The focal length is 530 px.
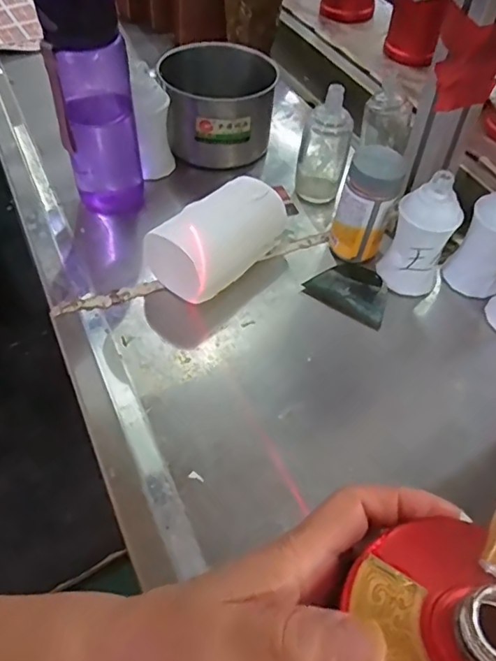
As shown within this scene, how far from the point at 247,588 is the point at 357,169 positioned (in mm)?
396

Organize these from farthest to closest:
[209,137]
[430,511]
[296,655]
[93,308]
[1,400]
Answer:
[1,400], [209,137], [93,308], [430,511], [296,655]

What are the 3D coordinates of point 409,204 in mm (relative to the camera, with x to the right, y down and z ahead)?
(145, -114, 475)

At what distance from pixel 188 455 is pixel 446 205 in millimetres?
450

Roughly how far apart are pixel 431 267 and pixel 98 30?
1.195 ft

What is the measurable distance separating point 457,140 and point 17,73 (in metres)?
0.632

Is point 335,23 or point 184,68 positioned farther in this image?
point 335,23

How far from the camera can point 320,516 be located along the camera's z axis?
221 millimetres

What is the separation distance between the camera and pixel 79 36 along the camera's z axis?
44.2 centimetres

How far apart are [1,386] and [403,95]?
929mm

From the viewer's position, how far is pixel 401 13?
2.550ft

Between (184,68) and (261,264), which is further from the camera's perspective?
(184,68)

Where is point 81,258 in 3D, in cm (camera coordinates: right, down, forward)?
(-18.2, -7.9, 57.6)

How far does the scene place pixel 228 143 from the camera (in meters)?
0.614

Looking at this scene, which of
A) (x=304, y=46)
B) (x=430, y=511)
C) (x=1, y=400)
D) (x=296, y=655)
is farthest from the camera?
(x=1, y=400)

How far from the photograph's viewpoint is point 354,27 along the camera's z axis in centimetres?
87.1

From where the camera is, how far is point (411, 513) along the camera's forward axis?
218mm

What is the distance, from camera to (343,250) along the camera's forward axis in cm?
53.7

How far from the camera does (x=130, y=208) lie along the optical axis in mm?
578

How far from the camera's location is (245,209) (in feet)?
1.669

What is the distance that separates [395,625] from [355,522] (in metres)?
0.044

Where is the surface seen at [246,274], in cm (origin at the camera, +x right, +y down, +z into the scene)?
(-0.1, -5.6, 53.5)

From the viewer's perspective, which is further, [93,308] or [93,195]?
[93,195]
